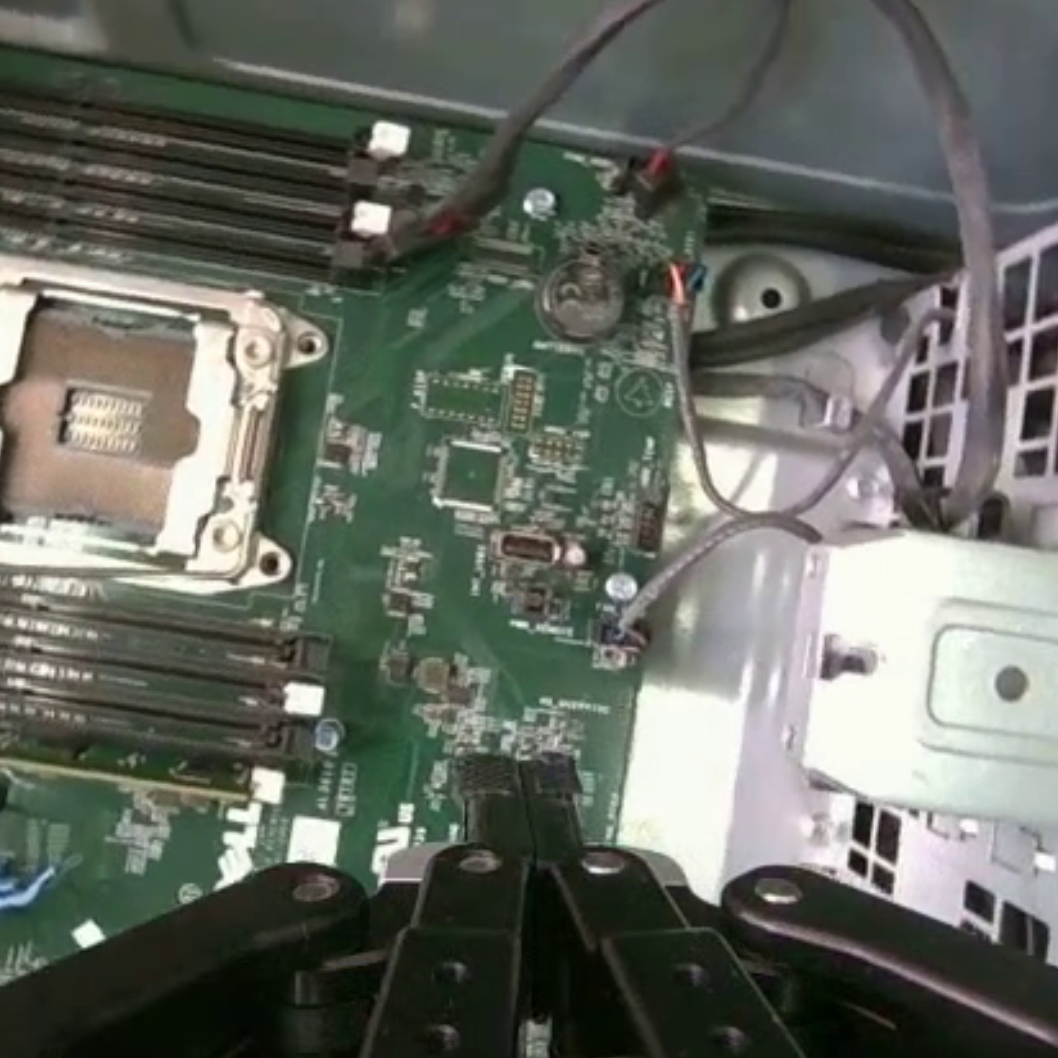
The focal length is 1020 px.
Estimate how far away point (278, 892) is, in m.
0.100
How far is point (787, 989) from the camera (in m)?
0.096
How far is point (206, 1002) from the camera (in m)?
0.087
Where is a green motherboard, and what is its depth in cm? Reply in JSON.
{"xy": [75, 728], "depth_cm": 24.5}
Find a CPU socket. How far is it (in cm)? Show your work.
Location: (96, 409)
Opposite edges: (76, 569), (121, 275)
Span in the image = sqrt((121 - 76)^2 + (569 - 275)^2) = 297 px
True span ≈ 7.4 cm
Depth = focal length * true span / span in the image = 1020 * 7.4 / 297 = 25.4 cm
